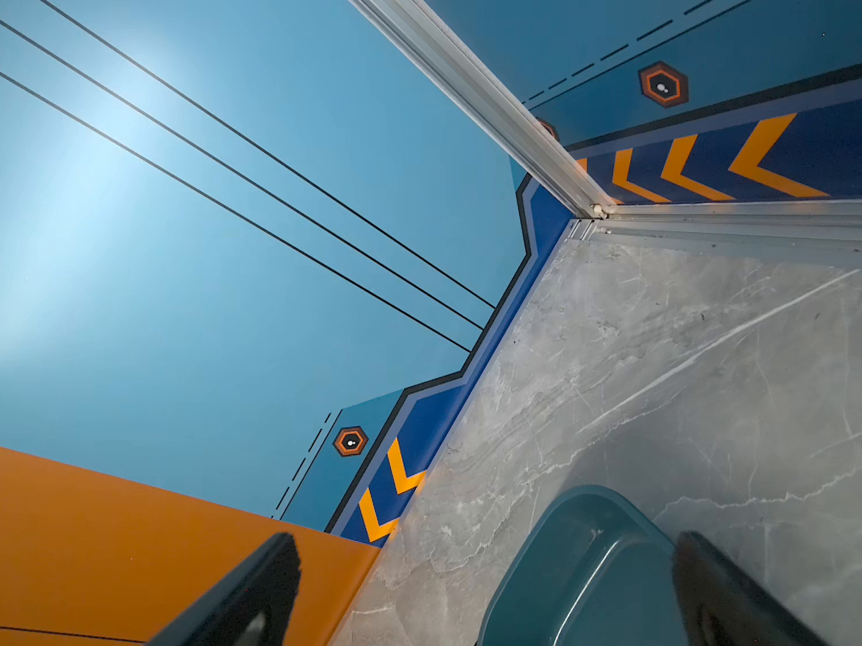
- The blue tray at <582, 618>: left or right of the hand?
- Right.
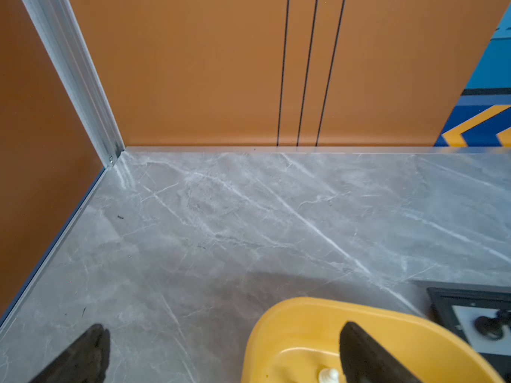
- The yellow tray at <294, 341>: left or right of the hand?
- Right.
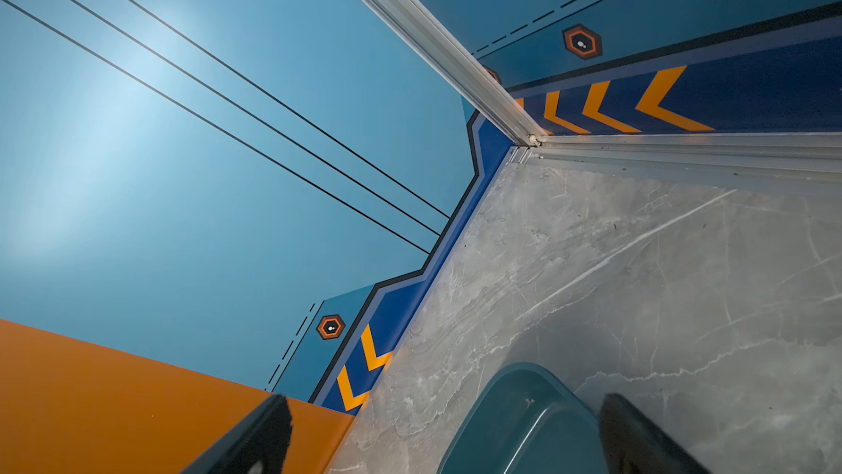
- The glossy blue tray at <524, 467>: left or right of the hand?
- Right.
